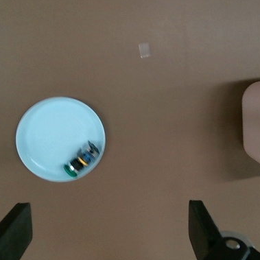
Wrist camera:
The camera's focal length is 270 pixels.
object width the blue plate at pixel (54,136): 19 cm
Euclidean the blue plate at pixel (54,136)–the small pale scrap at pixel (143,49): 27 cm
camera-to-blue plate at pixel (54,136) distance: 58 cm
